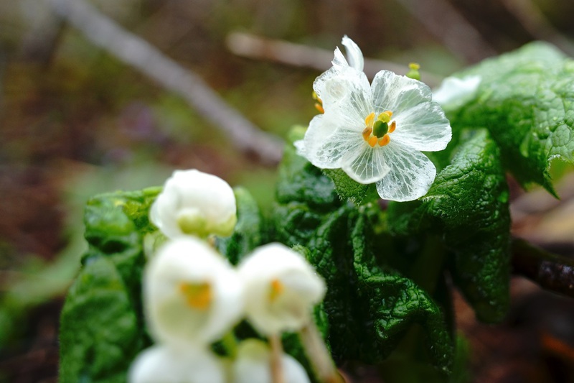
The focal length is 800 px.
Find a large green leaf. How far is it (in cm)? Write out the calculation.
Location: (353, 271)
Edge pixels: (282, 164), (445, 371)
Apparent size = sqrt((445 - 282)**2 + (371 - 164)**2) = 263 px
Real size ~ 3.9 cm
Distance = focal length * real size / apparent size = 800 * 3.9 / 263 = 11.9 cm
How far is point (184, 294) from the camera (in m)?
0.086
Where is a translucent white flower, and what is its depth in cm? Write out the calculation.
Location: (376, 127)
Edge pixels: (317, 78), (433, 177)
Apparent size = sqrt((433 - 317)**2 + (177 - 78)**2) = 153 px
Real size ~ 2.1 cm
Distance = focal length * real size / apparent size = 800 * 2.1 / 153 = 11.0 cm
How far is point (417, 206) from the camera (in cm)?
11.5
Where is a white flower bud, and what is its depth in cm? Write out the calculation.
Location: (191, 293)
Edge pixels: (179, 238), (201, 343)
Apparent size = sqrt((201 - 179)**2 + (343 - 238)**2) = 107 px
Real size ~ 1.1 cm
Distance = focal length * real size / apparent size = 800 * 1.1 / 107 = 8.2 cm
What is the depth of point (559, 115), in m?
0.118
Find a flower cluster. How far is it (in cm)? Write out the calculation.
Location: (217, 294)
Edge pixels: (179, 172), (246, 381)
Apparent size = sqrt((246 - 179)**2 + (381 - 172)**2) = 219 px
Real size ~ 2.4 cm
Distance = focal length * real size / apparent size = 800 * 2.4 / 219 = 8.8 cm
